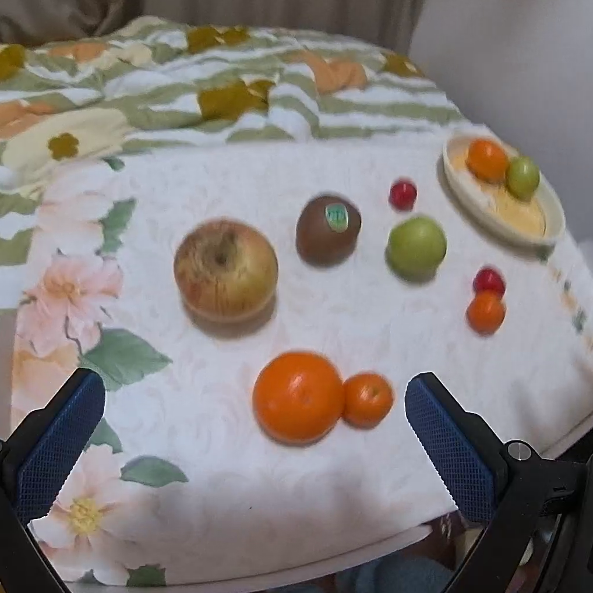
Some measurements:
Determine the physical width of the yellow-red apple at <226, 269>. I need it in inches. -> 2.7 inches wide.
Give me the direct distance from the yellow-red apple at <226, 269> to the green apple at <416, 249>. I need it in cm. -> About 15.9 centimetres apart.
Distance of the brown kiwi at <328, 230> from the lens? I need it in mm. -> I'd say 281 millimetres.
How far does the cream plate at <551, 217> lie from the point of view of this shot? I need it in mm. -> 358 millimetres or so.
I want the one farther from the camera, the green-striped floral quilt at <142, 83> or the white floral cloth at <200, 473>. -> That's the green-striped floral quilt.
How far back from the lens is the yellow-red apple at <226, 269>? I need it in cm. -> It's about 22.7 centimetres away.
